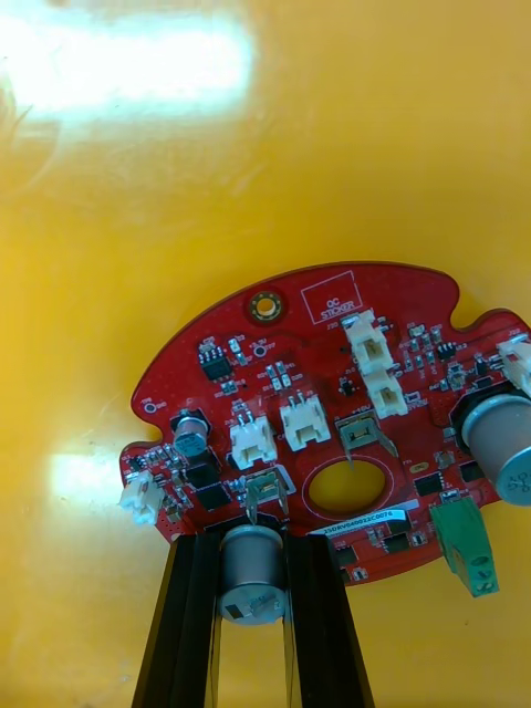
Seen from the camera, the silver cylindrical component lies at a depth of 9cm.
